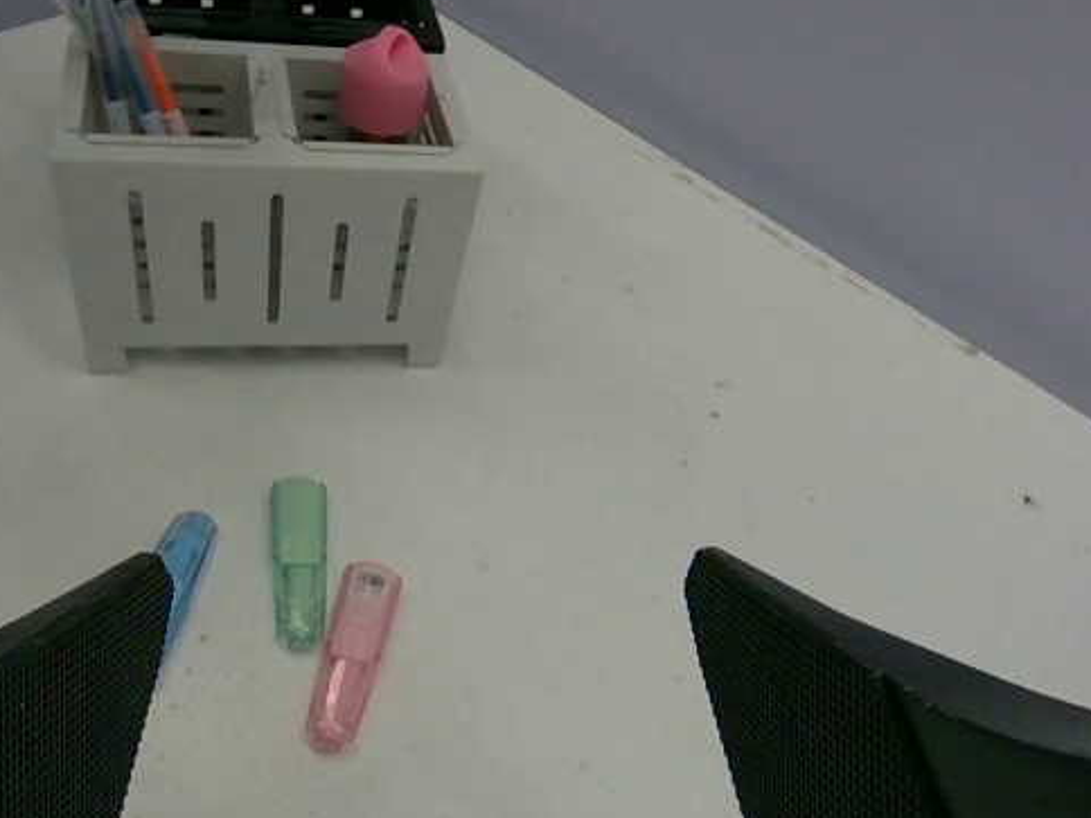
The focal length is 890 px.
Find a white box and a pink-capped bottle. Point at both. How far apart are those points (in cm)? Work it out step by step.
White box: pixel (249, 230), depth ≈ 40.6 cm
Pink-capped bottle: pixel (368, 591), depth ≈ 39.0 cm
Difference across the image ≈ 17.2 cm
Depth difference = 40.6 − 39.0 = 1.6 cm
Straight-line distance = √(difference across the image² + depth difference²) = √(17.2² + 1.6²) = 17.3 cm
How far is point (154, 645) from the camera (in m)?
0.142
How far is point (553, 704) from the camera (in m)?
0.385
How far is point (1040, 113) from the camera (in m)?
0.536
